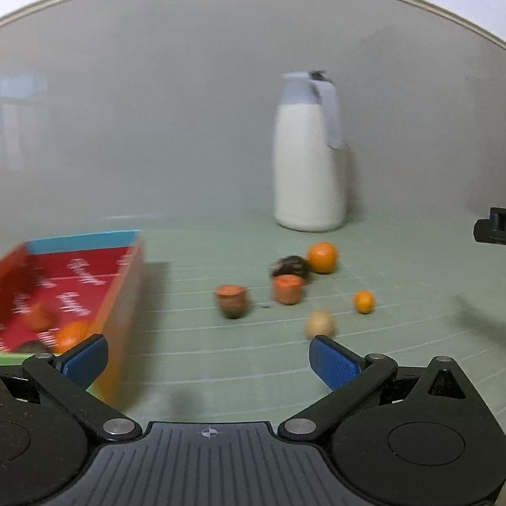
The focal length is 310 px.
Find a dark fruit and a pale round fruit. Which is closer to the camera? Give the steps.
Dark fruit: pixel (289, 266), depth ≈ 31.0 cm
Pale round fruit: pixel (321, 323), depth ≈ 22.8 cm
Depths: 22.8 < 31.0
Closer: pale round fruit
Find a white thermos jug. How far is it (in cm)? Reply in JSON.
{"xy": [309, 155], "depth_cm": 43.1}
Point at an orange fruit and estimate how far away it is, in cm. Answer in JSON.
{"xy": [72, 334], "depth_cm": 20.1}
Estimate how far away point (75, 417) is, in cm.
6.3
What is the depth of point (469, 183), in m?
0.558
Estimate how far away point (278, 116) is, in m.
0.453
